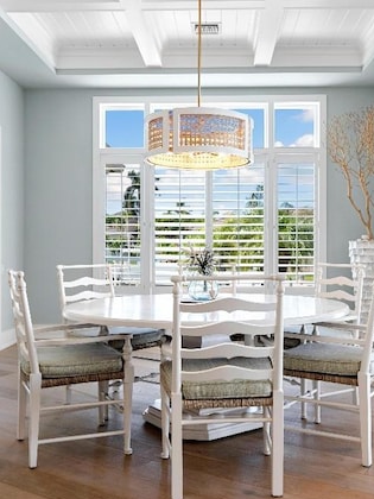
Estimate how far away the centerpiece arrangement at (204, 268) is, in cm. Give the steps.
Endpoints: (201, 248), (204, 300)
True size ≈ 30.8 cm
Apparent size = √((204 - 201)² + (300 - 248)²) = 52 px
Focal length ≈ 540 px
Depth = focal length × true size / apparent size = 540 × 30.8 / 52 = 319.8 cm
